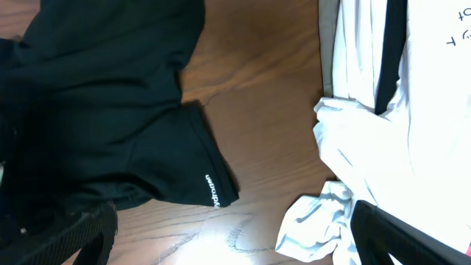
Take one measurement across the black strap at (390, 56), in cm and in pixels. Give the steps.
Physical span ≈ 2.3 cm
Edge pixels: (382, 56), (400, 58)
Span in pixels = √((400 - 382)² + (58 - 56)²) = 18 px
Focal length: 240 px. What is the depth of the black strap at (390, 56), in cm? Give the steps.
Distance = focal length · physical span / span in pixels = 240 · 2.3 / 18 = 30.7 cm
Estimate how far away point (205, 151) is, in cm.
34.1
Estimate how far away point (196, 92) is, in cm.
34.9
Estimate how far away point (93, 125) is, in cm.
35.0
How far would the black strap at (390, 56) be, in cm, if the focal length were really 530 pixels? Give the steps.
Distance = focal length · physical span / span in pixels = 530 · 2.3 / 18 = 67.7 cm
